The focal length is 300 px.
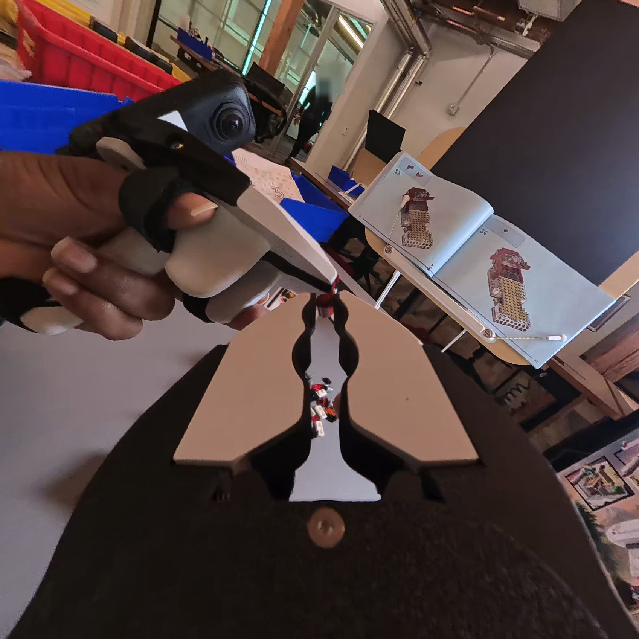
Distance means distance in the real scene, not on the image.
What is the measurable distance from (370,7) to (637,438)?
5.903m

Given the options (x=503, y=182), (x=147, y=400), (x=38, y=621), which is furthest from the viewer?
(x=503, y=182)

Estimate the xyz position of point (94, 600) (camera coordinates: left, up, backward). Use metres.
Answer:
(0.031, -0.039, -0.044)

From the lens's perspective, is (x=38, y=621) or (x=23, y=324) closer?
(x=38, y=621)

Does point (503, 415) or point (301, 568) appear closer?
point (301, 568)

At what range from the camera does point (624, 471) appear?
1.361 ft

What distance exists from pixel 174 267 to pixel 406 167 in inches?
18.13

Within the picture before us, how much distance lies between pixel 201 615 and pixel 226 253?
0.398ft

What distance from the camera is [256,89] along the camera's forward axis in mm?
2882

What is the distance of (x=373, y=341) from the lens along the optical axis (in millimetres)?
97

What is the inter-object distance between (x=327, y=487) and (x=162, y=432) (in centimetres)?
26.6

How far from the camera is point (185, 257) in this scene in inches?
5.32

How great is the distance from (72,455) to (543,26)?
184.53 inches

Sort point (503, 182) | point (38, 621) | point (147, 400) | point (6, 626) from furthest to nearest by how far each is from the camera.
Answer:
point (503, 182)
point (147, 400)
point (6, 626)
point (38, 621)

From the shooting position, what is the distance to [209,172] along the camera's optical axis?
0.440ft

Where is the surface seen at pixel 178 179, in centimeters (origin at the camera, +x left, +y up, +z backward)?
(6.1, 6.0, -13.1)

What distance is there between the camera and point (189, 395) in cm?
7.9

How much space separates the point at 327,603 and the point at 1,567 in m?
0.222

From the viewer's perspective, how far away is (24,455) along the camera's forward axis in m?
0.199

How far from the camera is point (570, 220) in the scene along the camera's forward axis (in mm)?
397

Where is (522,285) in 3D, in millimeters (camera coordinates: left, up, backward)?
(-279, 46, -409)

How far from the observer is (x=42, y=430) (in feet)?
0.699
